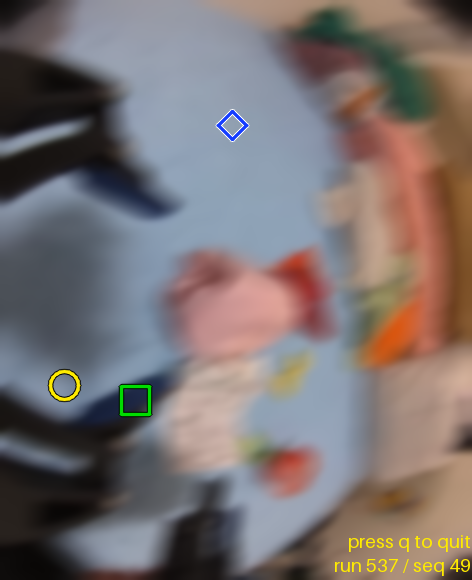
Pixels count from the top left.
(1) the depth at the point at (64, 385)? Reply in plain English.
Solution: The depth is 15.3 cm.
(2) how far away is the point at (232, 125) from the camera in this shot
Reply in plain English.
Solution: I'd say 28.0 cm.
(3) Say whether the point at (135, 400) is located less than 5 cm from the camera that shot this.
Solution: No.
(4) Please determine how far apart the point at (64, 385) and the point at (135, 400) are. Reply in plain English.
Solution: Around 13.6 cm, point to point.
